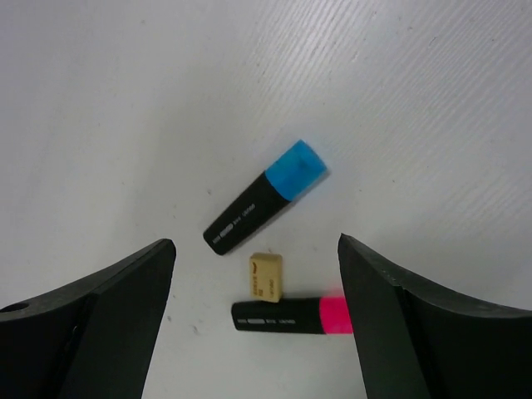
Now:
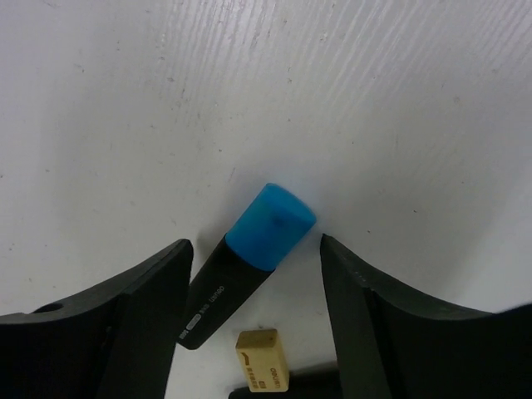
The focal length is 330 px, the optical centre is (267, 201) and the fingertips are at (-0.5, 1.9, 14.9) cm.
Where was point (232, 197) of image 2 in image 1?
[276, 147]
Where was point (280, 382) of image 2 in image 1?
[274, 293]
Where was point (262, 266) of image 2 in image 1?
[284, 194]
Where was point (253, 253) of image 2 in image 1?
[281, 183]
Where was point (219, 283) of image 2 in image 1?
[251, 202]
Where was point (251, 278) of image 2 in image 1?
[274, 202]
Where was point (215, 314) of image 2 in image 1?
[242, 229]
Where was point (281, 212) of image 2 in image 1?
[306, 159]
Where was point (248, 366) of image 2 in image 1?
[255, 274]
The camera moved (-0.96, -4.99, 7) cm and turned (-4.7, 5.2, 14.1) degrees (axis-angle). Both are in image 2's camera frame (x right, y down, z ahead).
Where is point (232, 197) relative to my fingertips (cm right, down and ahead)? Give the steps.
In image 1: (276, 147)
Lens distortion: small
Without the rotation = (276, 147) rotated by (4.7, -5.2, -14.1) degrees = (229, 122)
Shift in y = 122 - 197 = -75 px
Pixels from centre = 122 - 201 = -79 px
Depth = (focal length * move down - pixels from centre * move ahead) / shift = (330 * (-4.99) - (-79) * 7) / (-75) = (-1646.7 - (-553)) / (-75) = -1093.7 / (-75) = 14.6 cm
Right of the camera = (x - centre x) * depth / focal length = (232 - 267) * 14.6 / 330 = -1.5 cm
Down from the camera = (y - centre y) * depth / focal length = (197 - 201) * 14.6 / 330 = -0.2 cm
From the fingertips = (right, down, depth) - fingertips = (-1.5, -0.2, 14.6) - (-0.5, 1.9, 14.9) = (-1.0, -2.1, -0.3) cm
Between the fingers? maybe
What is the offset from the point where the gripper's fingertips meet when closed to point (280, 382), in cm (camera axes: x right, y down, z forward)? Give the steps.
In image 1: (274, 293)
Lens distortion: small
Without the rotation = (274, 293) rotated by (4.7, -5.2, -14.1) degrees = (263, 264)
Shift in y = 264 - 382 = -118 px
Pixels from centre = 264 - 201 = 63 px
Depth = (focal length * move down - pixels from centre * move ahead) / shift = (330 * (-4.99) - 63 * 7) / (-118) = (-1646.7 - 441) / (-118) = -2087.7 / (-118) = 17.7 cm
Right of the camera = (x - centre x) * depth / focal length = (280 - 267) * 17.7 / 330 = 0.7 cm
Down from the camera = (y - centre y) * depth / focal length = (382 - 201) * 17.7 / 330 = 9.7 cm
From the fingertips = (right, down, depth) - fingertips = (0.7, 9.7, 17.7) - (-0.5, 1.9, 14.9) = (1.2, 7.8, 2.8) cm
Between the fingers? no
